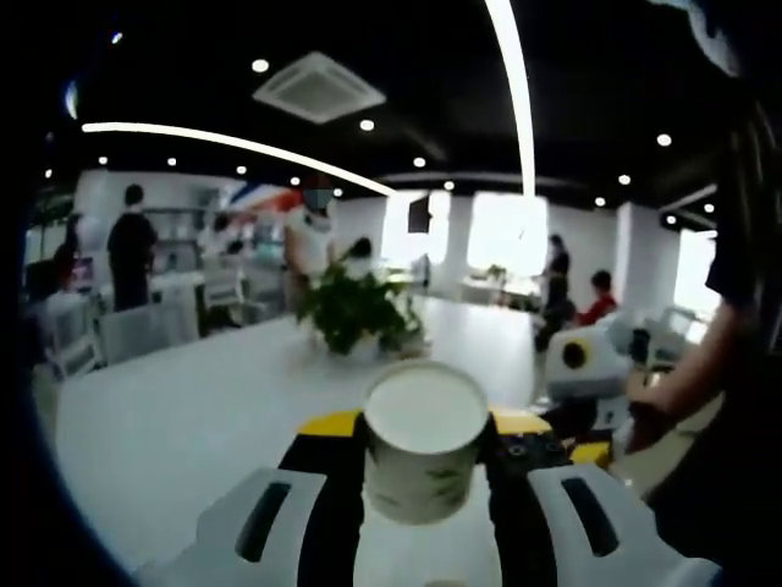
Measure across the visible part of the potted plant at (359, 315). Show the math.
Physical size ≈ 38.7 cm
Endpoints: (305, 295), (416, 336)
Size in pixels = sqrt((416 - 305)^2 + (336 - 295)^2) = 118 px
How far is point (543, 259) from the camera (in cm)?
458.8
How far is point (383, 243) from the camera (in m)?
5.85
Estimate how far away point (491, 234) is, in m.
4.96
